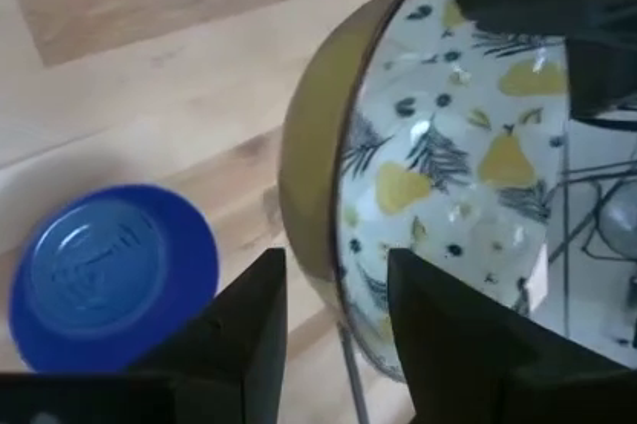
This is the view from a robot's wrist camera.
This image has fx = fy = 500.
On which side, left or right, of the fingers is the blue bowl seen at (115, 280)? Format: JSON
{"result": "left"}
How far is the blue bowl seen at (115, 280) beyond where the jaws currently end, along the gripper axis? I need it in millimetres. Format: JSON
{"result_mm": 170}
image from the wrist: is it up or down to get on the blue bowl seen at (115, 280)
Format: JSON
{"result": "down"}
